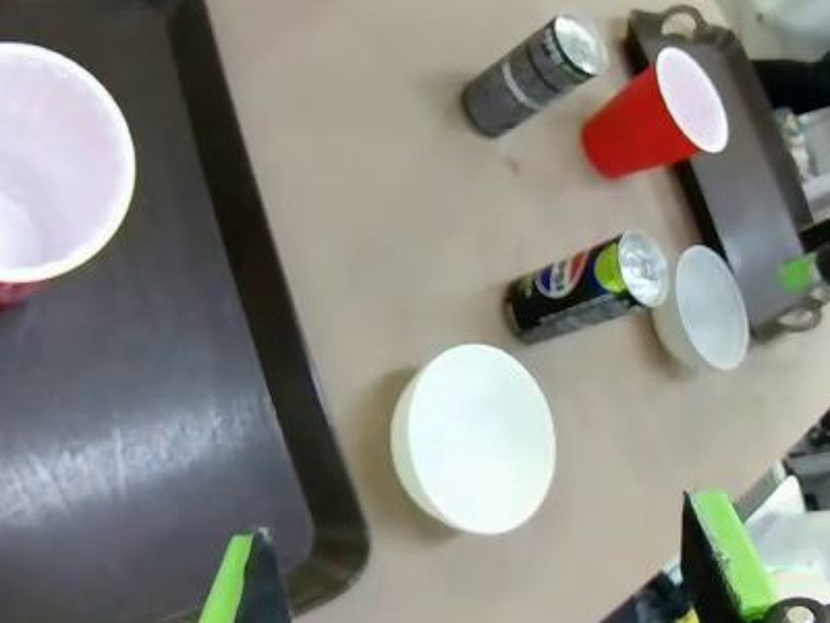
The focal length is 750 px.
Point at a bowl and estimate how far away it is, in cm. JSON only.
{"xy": [474, 426], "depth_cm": 43.7}
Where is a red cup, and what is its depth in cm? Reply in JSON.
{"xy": [667, 119], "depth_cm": 59.0}
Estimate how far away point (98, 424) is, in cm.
34.0
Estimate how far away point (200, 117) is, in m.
0.428
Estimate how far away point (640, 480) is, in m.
0.580
